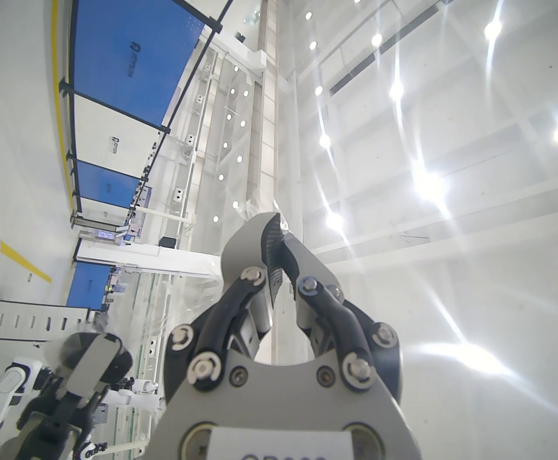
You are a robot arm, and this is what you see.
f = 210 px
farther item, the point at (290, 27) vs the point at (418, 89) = point at (290, 27)
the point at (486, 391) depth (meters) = 3.95
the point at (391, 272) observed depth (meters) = 5.67
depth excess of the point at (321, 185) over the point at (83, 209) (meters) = 3.31
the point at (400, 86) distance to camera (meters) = 5.79
